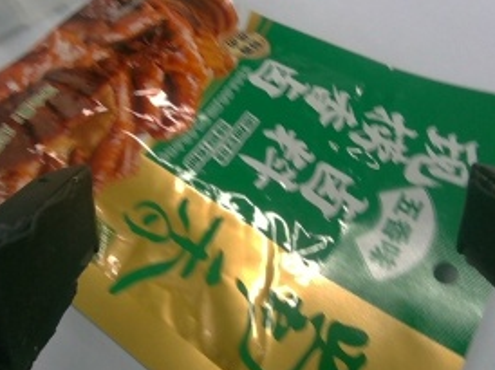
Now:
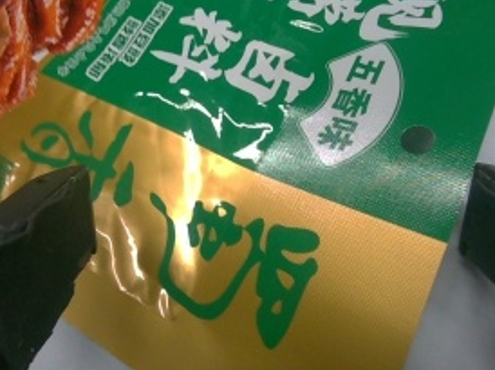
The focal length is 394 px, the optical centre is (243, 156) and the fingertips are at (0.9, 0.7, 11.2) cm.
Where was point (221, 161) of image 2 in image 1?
[294, 260]
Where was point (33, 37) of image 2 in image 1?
[136, 119]
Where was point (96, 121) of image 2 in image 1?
[193, 208]
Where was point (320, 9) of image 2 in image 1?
[375, 147]
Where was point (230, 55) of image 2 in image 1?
[304, 171]
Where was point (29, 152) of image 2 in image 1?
[131, 224]
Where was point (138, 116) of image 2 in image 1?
[228, 211]
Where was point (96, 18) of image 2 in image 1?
[193, 115]
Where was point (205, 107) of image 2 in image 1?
[282, 213]
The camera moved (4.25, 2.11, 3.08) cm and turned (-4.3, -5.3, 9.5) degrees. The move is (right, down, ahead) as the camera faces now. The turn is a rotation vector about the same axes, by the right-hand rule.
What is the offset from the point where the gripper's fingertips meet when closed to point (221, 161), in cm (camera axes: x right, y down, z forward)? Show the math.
Match in image 1: (294, 260)
Lens distortion: small
Corrected for the turn = (294, 260) rotated by (4.3, 5.3, -9.5) degrees = (345, 218)
Shift in x = 345 - 221 = 124 px
Pixels from centre = 345 - 243 = 102 px
Depth = (focal length · move right - pixels from centre · move ahead) / shift = (394 · 4.25 - 102 · 3.08) / 124 = (1674.5 - 314.16) / 124 = 1360.34 / 124 = 11.0 cm
Right of the camera = (x - centre x) · depth / focal length = (221 - 243) · 11.0 / 394 = -0.6 cm
Down from the camera = (y - centre y) · depth / focal length = (161 - 156) · 11.0 / 394 = 0.1 cm
Offset = (right, down, depth) - fingertips = (-0.6, 0.1, 11.0) - (0.9, 0.7, 11.2) = (-1.5, -0.6, -0.2) cm
If I closed now, would that point be between the fingertips? yes
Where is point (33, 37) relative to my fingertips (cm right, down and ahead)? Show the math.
Match in image 1: (136, 119)
Lens distortion: small
Corrected for the turn = (136, 119) rotated by (4.3, 5.3, -9.5) degrees = (166, 105)
Shift in x = 166 - 33 = 133 px
Pixels from centre = 166 - 243 = -77 px
Depth = (focal length · move right - pixels from centre · move ahead) / shift = (394 · 4.25 - (-77) · 3.08) / 133 = (1674.5 - (-237.16)) / 133 = 1911.66 / 133 = 14.4 cm
Right of the camera = (x - centre x) · depth / focal length = (33 - 243) · 14.4 / 394 = -7.7 cm
Down from the camera = (y - centre y) · depth / focal length = (37 - 156) · 14.4 / 394 = -4.3 cm
Offset = (right, down, depth) - fingertips = (-7.7, -4.3, 14.4) - (0.9, 0.7, 11.2) = (-8.6, -5.0, 3.2) cm
If I closed now, would that point be between the fingertips? no
